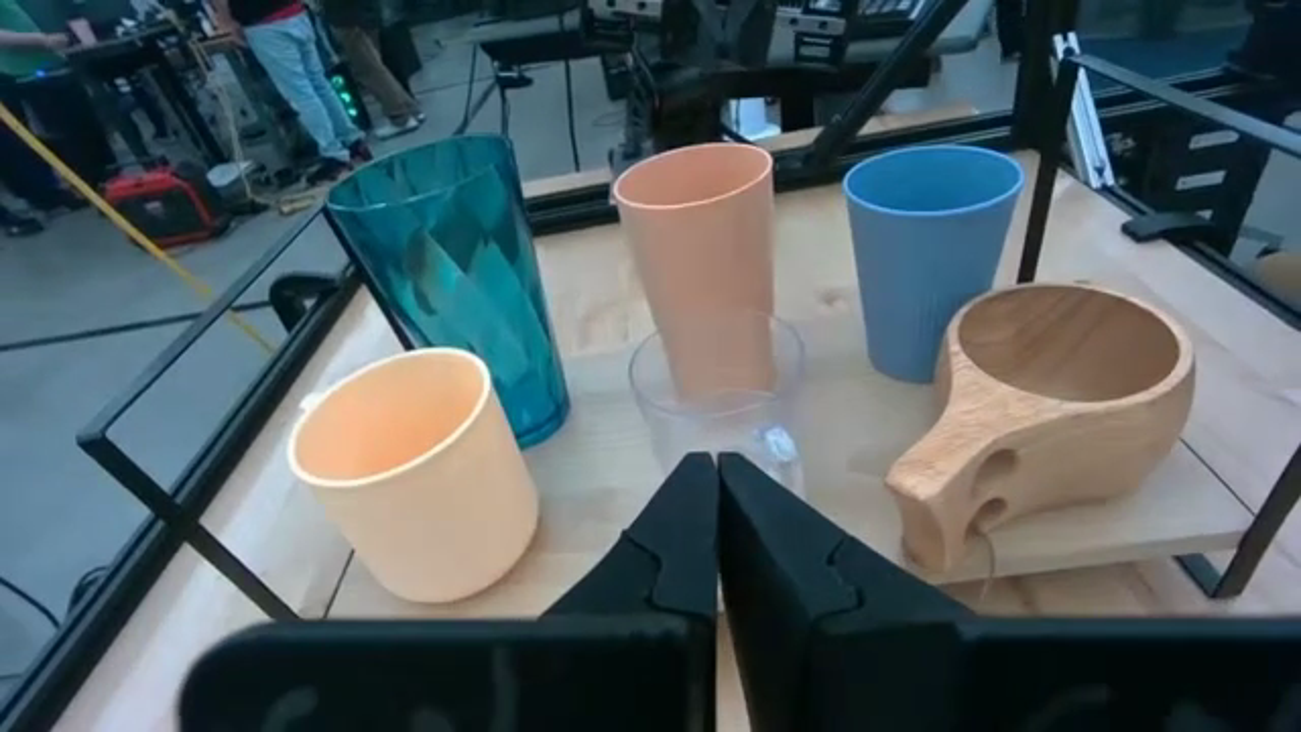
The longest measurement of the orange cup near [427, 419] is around 11.4 centimeters.
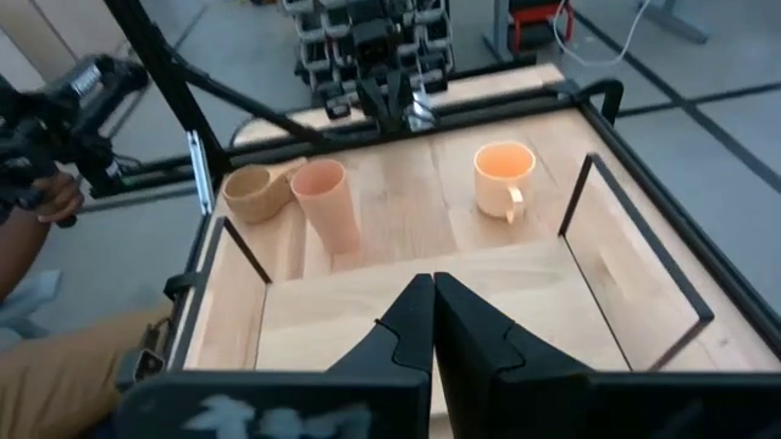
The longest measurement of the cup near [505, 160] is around 11.2 centimeters.
